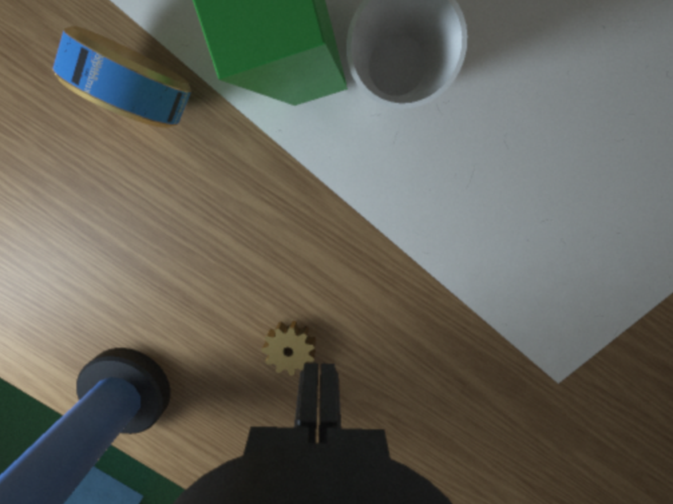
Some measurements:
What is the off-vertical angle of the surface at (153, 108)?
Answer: ~32°.
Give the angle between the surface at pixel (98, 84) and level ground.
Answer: ~10°.
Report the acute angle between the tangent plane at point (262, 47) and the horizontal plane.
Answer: ~0°.
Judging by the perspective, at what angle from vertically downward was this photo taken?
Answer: ~17°.
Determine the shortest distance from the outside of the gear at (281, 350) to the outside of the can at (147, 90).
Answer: ~18.9 cm.
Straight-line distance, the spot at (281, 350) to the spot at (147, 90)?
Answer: ~23.8 cm.
